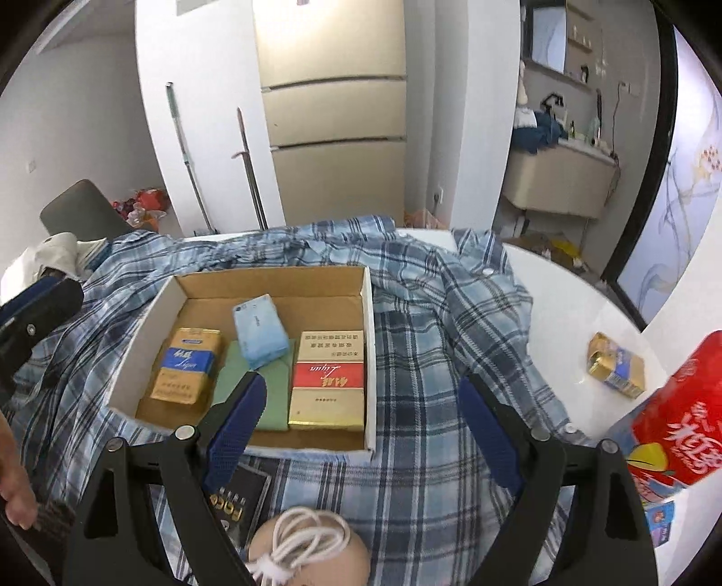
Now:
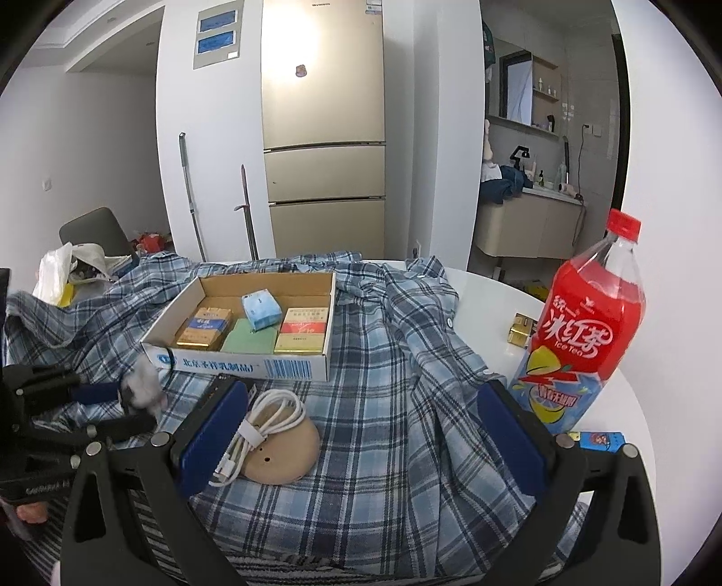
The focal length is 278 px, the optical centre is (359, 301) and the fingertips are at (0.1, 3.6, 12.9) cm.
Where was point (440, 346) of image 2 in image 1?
[530, 412]
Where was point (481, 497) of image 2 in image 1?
out of view
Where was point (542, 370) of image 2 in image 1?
[644, 465]
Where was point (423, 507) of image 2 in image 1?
out of view
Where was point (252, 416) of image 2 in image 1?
[277, 557]
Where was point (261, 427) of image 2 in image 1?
[292, 564]
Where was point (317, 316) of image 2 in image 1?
[348, 350]
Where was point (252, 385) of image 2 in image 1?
[264, 475]
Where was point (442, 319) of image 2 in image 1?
[524, 351]
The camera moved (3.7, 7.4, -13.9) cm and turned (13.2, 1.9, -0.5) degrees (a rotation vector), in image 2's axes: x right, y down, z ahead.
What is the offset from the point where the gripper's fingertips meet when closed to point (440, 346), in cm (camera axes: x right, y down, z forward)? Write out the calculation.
In image 1: (530, 412)
Lens distortion: too large to triangulate
Depth ≈ 29.0 cm
Right of the camera ≈ 8.8 cm
Down from the camera ≈ 5.0 cm
From the fingertips = (right, down, depth) - fingertips = (8.8, 5.0, 29.0) - (0.1, 3.6, 12.9) = (8.7, 1.4, 16.1) cm
Between the fingers? no
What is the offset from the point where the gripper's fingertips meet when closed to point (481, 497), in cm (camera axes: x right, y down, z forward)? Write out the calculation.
In image 1: out of view, so can't triangulate
Depth ≈ 15.7 cm
Right of the camera ≈ 9.3 cm
Down from the camera ≈ 15.0 cm
From the fingertips = (right, down, depth) - fingertips = (9.3, 15.0, 15.7) - (0.1, 3.6, 12.9) = (9.2, 11.4, 2.8) cm
Between the fingers? no
